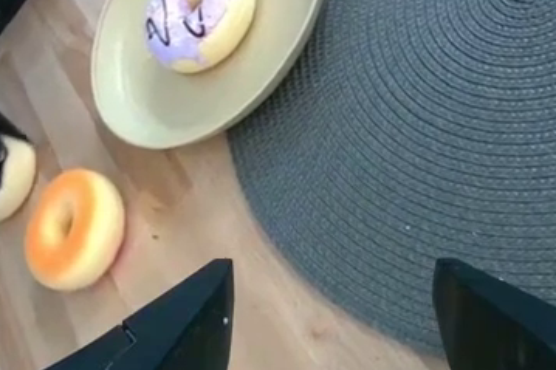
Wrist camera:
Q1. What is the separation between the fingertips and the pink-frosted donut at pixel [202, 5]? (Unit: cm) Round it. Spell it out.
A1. twenty-six centimetres

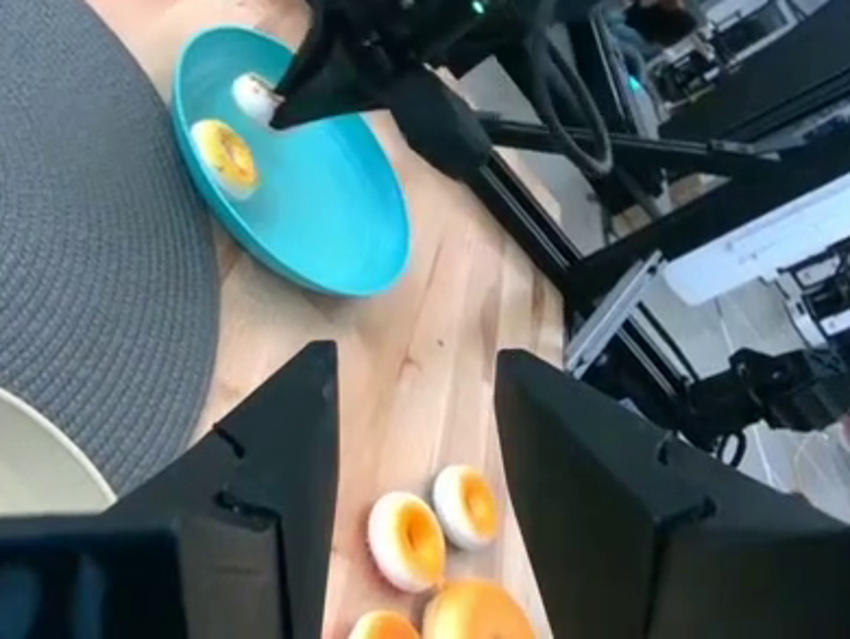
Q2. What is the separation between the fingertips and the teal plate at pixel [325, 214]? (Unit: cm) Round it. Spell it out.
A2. thirty-seven centimetres

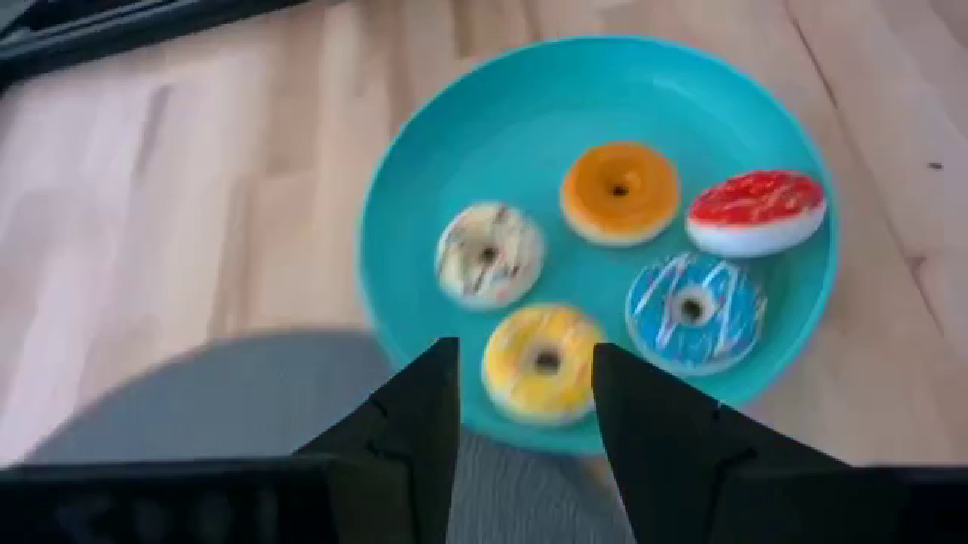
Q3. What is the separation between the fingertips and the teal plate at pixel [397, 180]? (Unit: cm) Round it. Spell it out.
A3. sixteen centimetres

